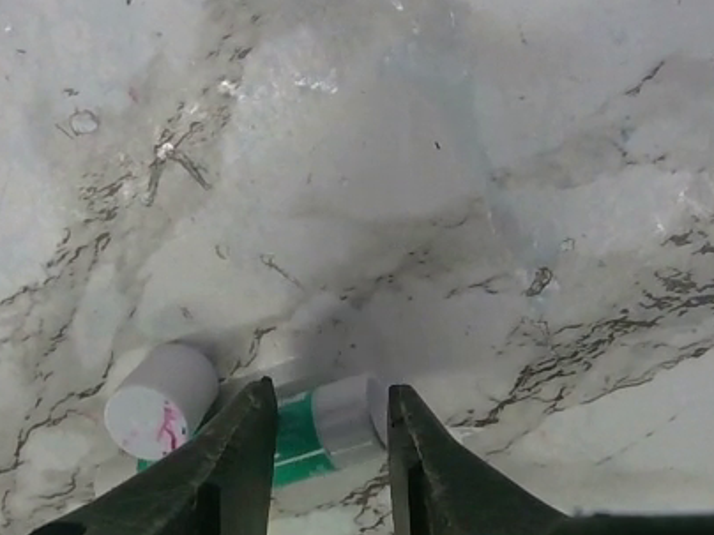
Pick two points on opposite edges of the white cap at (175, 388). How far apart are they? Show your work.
Real size ≈ 2.8 cm
Opposite edges: (120, 447), (205, 357)
Size in the image = sqrt((205 - 120)^2 + (447 - 357)^2) = 124 px
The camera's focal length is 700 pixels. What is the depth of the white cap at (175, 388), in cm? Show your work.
Distance = focal length * real size / size in the image = 700 * 2.8 / 124 = 15.8 cm
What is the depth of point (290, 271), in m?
0.15
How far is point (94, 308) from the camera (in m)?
0.17
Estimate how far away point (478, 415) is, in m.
0.16
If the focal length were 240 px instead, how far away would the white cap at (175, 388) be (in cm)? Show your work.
Distance = focal length * real size / size in the image = 240 * 2.8 / 124 = 5.4 cm
